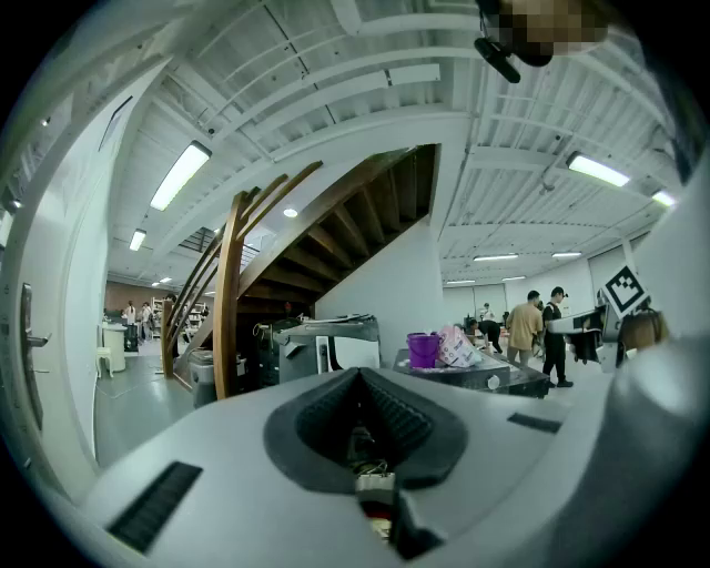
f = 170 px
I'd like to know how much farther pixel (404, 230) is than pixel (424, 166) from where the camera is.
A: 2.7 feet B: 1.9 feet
A

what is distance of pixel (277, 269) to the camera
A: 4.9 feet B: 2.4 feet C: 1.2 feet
A

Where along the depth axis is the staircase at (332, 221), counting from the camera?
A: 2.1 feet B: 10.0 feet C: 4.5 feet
C

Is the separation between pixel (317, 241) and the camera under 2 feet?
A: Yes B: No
B

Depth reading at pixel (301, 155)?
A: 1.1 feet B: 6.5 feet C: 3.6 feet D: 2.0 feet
C

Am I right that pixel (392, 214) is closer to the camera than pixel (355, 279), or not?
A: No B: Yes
B

